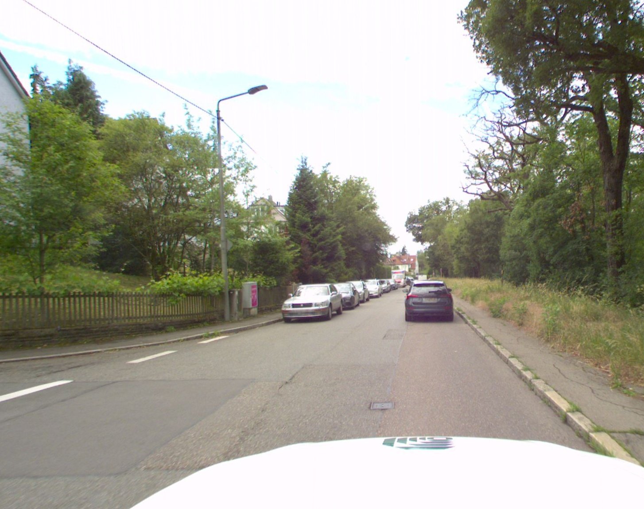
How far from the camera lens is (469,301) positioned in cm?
2348

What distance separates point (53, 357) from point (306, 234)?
72.6ft

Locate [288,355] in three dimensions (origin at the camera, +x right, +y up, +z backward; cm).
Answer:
(-59, -203, -895)

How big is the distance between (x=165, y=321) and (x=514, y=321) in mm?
10293

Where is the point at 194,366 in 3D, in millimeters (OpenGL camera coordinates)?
(-2178, -1994, -8282)

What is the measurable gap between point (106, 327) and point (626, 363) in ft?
38.6

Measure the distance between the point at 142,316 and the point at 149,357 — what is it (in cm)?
414

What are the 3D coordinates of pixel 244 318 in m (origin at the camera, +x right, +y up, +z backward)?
(-2.78, -2.46, -17.45)

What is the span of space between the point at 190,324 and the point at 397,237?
4115 cm

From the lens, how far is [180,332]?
13.4m

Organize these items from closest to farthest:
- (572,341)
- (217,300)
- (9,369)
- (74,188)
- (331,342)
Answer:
(572,341) < (9,369) < (331,342) < (74,188) < (217,300)

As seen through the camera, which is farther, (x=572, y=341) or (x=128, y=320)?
(x=128, y=320)

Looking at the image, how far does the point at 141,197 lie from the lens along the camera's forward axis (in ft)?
57.6

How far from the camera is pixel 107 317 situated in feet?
41.9

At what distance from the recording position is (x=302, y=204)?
32213 millimetres

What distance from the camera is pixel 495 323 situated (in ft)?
40.1

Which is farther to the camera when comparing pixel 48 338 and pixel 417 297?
pixel 417 297

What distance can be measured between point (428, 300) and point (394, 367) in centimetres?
706

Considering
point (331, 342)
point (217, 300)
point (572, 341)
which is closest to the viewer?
point (572, 341)

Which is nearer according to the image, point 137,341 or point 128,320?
point 137,341

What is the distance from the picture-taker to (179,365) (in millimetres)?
8422

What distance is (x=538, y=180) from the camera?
22863 mm

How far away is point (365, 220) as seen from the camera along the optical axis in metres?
46.7
